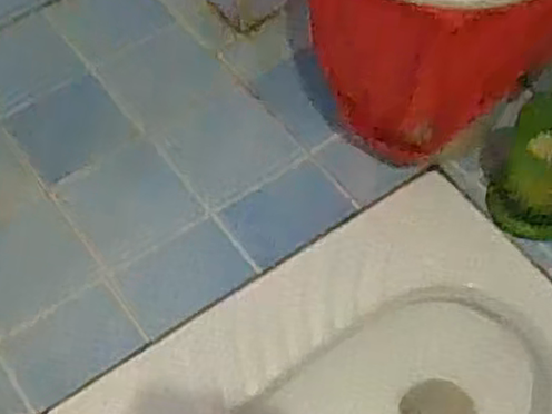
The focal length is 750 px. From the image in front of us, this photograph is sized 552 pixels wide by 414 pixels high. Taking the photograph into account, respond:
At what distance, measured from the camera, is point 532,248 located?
88.7cm

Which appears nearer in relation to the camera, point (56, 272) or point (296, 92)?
point (56, 272)

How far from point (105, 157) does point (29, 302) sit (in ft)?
0.726

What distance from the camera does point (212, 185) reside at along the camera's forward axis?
36.99 inches

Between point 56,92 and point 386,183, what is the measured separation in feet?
1.506

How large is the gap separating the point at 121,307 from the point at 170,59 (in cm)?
39.9

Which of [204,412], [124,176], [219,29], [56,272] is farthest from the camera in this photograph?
[219,29]

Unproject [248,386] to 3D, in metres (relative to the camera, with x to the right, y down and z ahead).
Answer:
(-0.029, 0.193, 0.793)

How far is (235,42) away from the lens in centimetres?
107.6

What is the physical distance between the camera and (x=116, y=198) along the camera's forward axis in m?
0.925

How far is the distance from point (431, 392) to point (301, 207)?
28.4cm

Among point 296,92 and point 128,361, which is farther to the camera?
point 296,92

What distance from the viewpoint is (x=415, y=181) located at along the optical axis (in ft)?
3.052

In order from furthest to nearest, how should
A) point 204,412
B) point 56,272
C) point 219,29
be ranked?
point 219,29 > point 56,272 > point 204,412

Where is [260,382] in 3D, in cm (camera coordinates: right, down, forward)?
(-1.6, 18.9, 79.6)

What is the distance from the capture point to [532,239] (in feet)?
2.935

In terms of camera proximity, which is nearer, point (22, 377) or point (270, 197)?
point (22, 377)

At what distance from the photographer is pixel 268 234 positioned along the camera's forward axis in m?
0.899

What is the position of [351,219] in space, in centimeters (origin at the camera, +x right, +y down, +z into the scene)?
(8.8, 1.7, 90.5)

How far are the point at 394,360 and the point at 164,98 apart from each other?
459 mm

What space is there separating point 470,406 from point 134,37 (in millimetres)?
679

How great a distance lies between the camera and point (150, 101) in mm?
1027

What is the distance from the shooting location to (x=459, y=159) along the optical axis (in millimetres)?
937
